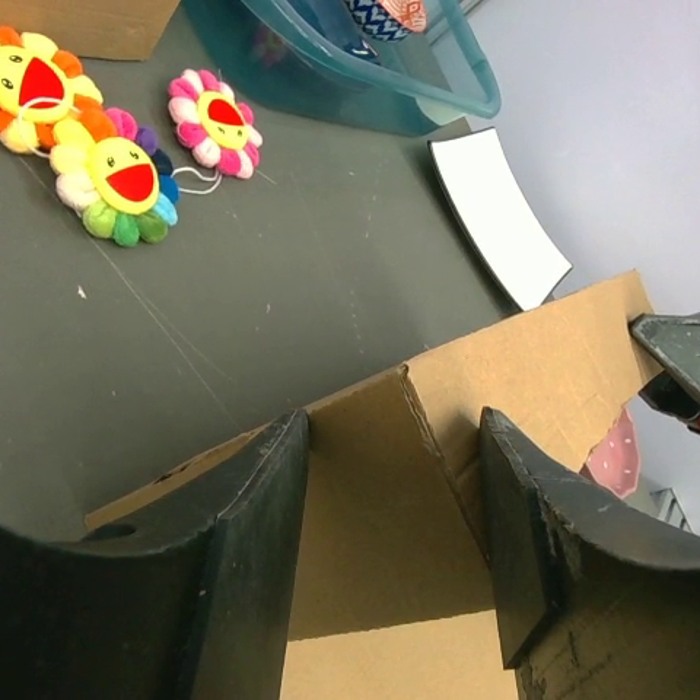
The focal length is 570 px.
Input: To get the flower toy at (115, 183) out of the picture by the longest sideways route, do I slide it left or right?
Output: Right
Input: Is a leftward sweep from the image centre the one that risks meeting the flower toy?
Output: Yes
